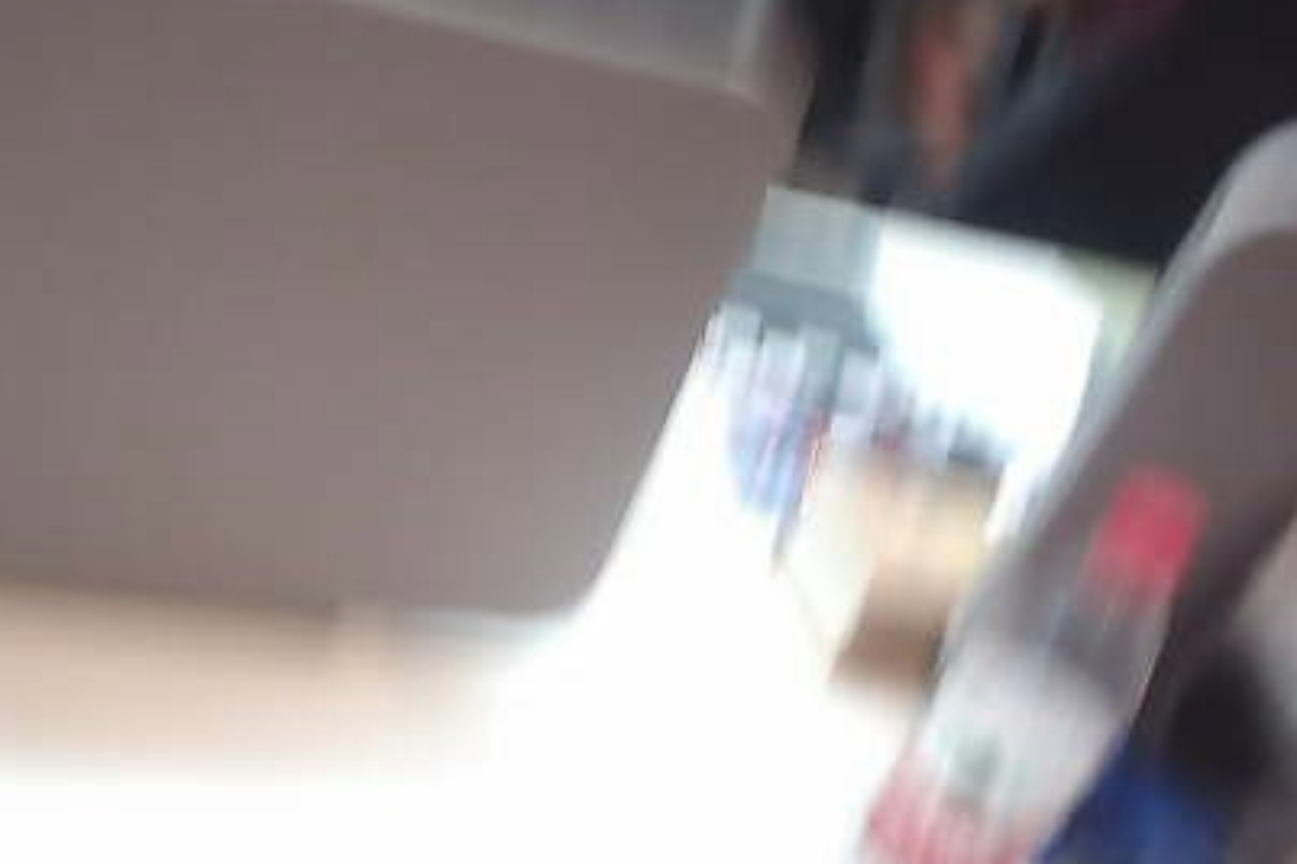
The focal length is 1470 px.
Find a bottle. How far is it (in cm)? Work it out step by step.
Position in the image: (1039, 694)
Edges: (965, 638), (1122, 735)
Apparent size = √((1122 − 965)² + (735 − 638)²) = 185 px
Physical size ≈ 7.2 cm
Distance from the camera = focal length × physical size / apparent size = 1470 × 7.2 / 185 = 57.2 cm
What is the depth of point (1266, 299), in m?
0.638
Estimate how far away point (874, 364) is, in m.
1.173
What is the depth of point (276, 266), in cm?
56.6
